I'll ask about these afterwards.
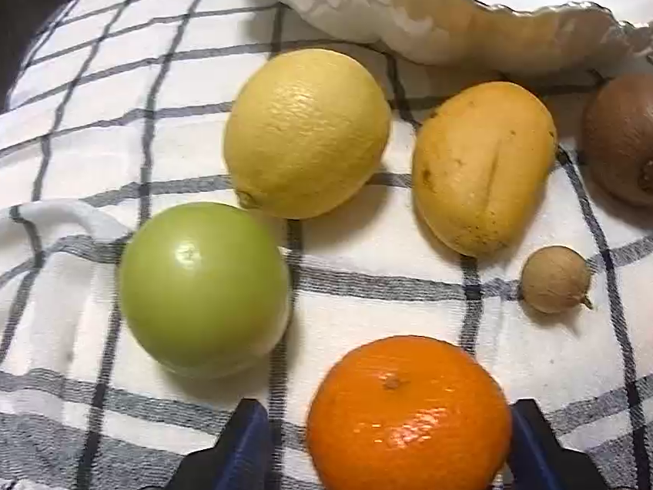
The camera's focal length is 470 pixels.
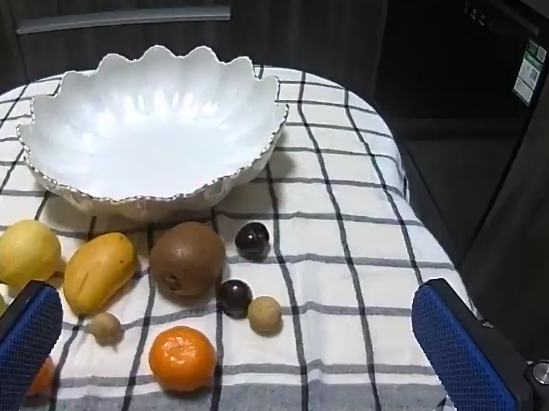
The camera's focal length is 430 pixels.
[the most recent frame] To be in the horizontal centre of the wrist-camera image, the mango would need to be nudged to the right.
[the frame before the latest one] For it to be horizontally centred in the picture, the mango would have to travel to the left.
